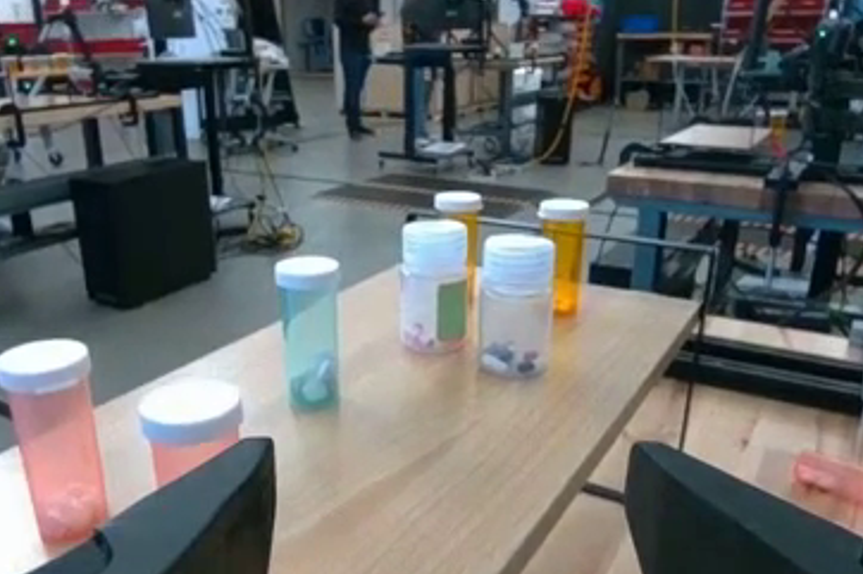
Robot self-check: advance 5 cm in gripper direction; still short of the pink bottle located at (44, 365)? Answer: Yep.
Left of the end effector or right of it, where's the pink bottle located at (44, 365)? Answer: Left.
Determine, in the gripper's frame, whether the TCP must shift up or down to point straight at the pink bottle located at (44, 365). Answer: Down.
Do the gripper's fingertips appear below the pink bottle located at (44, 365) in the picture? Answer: Yep.
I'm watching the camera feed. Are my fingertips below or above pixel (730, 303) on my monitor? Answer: Below.
